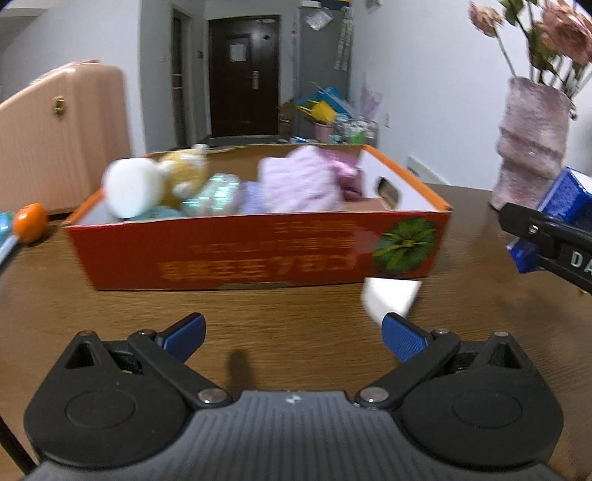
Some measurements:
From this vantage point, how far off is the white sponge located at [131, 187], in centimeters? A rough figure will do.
The distance between the lens and the white sponge located at [131, 187] is 23 centimeters.
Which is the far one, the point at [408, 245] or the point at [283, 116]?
Out of the point at [408, 245] and the point at [283, 116], the one further from the camera is the point at [283, 116].
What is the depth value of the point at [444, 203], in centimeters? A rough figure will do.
The point at [444, 203] appears at a camera distance of 21 centimeters.
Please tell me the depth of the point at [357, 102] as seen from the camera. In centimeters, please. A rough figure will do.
The depth of the point at [357, 102] is 215 centimeters.
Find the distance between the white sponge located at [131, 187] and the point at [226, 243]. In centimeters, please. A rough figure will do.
Between the white sponge located at [131, 187] and the point at [226, 243], the distance is 13 centimeters.
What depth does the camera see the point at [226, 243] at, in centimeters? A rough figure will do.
The camera is separated from the point at [226, 243] by 20 centimeters.
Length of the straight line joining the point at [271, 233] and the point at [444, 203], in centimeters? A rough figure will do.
A string stretched from the point at [271, 233] to the point at [444, 203] would measure 15 centimeters.
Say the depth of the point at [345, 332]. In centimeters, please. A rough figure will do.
The distance from the camera to the point at [345, 332] comes out to 19 centimeters.
